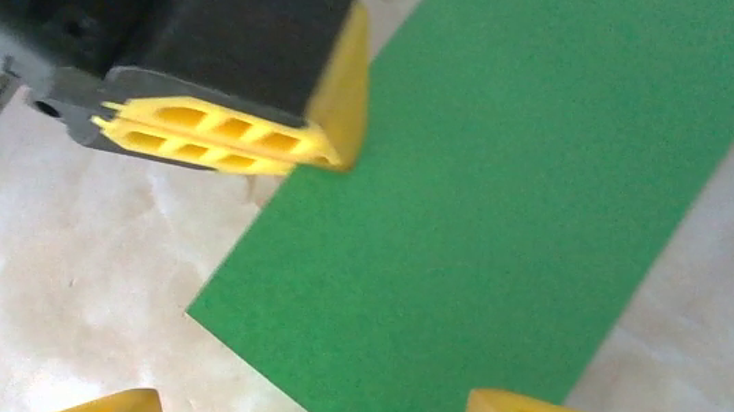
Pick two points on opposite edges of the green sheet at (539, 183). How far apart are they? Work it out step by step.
Real size ≈ 9.7 cm
Endpoints: (377, 61), (648, 265)
Size in the image = √((648 - 377)² + (265 - 61)²) = 339 px
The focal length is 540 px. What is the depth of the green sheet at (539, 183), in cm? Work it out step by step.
Depth = focal length × real size / size in the image = 540 × 9.7 / 339 = 15.5 cm
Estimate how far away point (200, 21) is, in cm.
9.6
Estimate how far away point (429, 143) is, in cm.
15.4
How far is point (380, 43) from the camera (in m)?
0.18
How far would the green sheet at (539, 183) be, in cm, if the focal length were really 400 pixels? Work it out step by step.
Depth = focal length × real size / size in the image = 400 × 9.7 / 339 = 11.4 cm
